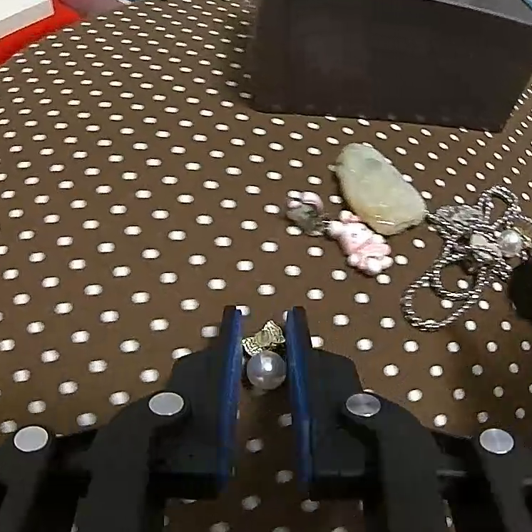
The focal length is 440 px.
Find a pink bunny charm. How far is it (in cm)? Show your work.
Position in the image: (367, 251)
Edges: (339, 215), (382, 272)
Span in the image = √((382 − 339)² + (272 − 215)²) = 71 px
True span ≈ 2.7 cm
Distance = focal length × true span / span in the image = 440 × 2.7 / 71 = 16.7 cm
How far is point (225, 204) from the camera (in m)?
0.167
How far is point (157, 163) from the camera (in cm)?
17.7
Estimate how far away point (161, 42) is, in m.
0.235
